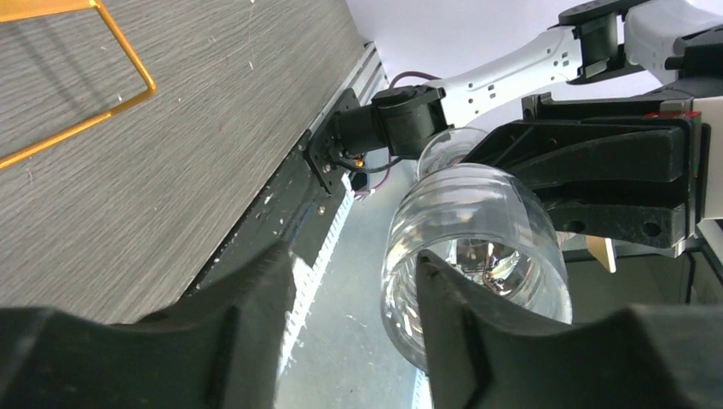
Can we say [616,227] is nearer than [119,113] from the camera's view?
Yes

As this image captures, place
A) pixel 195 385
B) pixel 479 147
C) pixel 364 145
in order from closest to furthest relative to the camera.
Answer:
pixel 195 385 < pixel 479 147 < pixel 364 145

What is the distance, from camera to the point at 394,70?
2.510ft

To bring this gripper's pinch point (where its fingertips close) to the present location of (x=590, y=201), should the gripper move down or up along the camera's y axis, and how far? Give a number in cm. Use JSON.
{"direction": "up", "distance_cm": 2.0}

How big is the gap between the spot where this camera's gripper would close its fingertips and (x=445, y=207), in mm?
41

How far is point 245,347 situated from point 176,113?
0.255 metres

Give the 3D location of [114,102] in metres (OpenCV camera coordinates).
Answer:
(-0.165, -0.069, 0.244)

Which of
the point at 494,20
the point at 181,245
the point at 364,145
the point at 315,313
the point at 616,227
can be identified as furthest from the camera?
the point at 494,20

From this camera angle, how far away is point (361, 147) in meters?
0.501

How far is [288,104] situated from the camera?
43.1cm

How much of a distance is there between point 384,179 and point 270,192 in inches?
12.41

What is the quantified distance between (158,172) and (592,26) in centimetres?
50.4

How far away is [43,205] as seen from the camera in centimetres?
19.9

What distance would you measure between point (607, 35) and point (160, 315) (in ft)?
1.825

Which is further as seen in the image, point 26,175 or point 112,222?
point 112,222

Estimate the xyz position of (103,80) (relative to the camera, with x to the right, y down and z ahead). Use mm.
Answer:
(-169, -82, 239)

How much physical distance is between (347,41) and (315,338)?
1.586 ft

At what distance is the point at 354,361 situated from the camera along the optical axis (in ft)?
1.524

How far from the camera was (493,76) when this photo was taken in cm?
44.8

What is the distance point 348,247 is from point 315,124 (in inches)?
6.65

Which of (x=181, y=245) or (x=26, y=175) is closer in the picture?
(x=26, y=175)

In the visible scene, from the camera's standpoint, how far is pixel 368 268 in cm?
54.9

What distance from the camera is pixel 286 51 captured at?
448mm

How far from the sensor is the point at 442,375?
10.0 centimetres

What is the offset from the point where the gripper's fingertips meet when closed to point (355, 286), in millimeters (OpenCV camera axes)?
(-6, 93, 353)

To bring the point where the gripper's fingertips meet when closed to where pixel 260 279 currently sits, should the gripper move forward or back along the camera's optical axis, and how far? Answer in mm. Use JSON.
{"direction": "back", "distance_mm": 50}

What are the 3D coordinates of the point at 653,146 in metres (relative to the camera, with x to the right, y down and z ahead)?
(0.129, -0.026, 0.160)
